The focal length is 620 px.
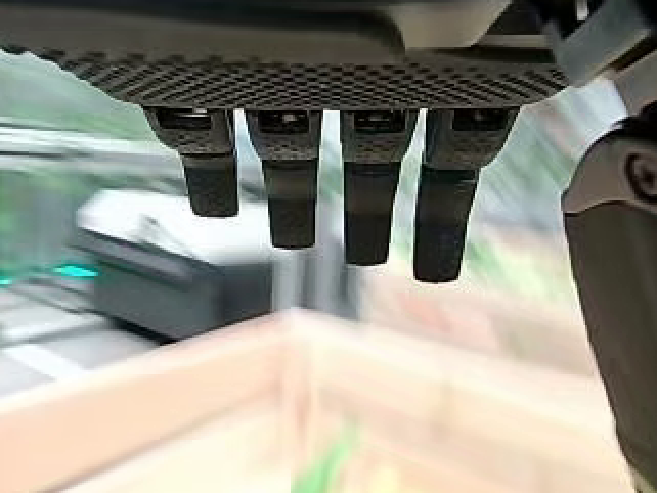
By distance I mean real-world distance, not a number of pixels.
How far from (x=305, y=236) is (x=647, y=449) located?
0.401 ft

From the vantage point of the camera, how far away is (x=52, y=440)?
34.7 cm

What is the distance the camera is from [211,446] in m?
0.44

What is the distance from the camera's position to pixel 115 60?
73 mm

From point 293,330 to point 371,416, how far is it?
0.305 feet

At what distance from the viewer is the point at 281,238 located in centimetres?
18.6

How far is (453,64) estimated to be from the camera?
0.08 m

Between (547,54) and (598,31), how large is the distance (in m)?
0.01

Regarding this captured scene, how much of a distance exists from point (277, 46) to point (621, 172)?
0.04 m

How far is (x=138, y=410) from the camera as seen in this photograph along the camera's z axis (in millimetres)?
389

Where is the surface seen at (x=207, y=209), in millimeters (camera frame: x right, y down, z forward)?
(-34, -10, 175)

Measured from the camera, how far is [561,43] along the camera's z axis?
6.6 centimetres

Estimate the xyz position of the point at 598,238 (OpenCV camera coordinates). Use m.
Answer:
(0.032, -0.001, 0.074)

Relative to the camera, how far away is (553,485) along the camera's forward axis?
1.282ft

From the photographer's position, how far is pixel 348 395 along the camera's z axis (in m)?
0.49

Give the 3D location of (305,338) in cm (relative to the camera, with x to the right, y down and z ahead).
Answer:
(-1.9, 7.6, 50.3)
